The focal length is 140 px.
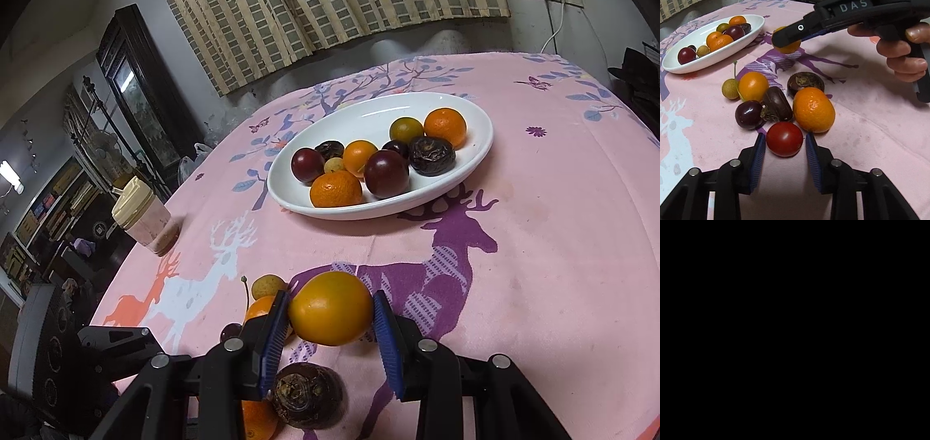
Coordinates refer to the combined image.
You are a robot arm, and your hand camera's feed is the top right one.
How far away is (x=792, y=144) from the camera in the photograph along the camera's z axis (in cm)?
10.7

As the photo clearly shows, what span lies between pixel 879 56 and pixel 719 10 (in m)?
0.720

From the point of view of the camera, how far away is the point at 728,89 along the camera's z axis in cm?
14.3

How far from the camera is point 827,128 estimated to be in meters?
0.114

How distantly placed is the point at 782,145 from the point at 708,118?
102 millimetres

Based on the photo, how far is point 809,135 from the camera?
0.373 feet

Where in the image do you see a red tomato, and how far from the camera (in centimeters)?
(785,139), 10.5 centimeters

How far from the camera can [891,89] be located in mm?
166

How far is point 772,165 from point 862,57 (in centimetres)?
21.8

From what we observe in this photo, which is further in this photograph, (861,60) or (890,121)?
(861,60)

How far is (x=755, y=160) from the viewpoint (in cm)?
8.3

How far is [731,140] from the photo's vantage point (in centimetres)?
12.9

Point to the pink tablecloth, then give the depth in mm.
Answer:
(866,126), 134 mm

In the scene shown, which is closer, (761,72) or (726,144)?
(726,144)

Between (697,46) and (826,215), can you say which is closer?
(826,215)

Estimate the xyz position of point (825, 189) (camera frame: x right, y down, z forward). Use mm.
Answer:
(17, 43, 65)

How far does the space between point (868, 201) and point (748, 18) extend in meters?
0.411

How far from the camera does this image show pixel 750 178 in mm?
68

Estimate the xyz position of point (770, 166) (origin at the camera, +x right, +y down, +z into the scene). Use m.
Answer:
(-0.020, 0.049, 0.113)

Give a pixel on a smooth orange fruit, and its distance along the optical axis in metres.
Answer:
(754,86), 0.137 metres

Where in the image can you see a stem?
(735, 72)

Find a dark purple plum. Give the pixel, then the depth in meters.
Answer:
(749, 114), 0.121 meters

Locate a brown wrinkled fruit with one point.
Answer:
[777,103]
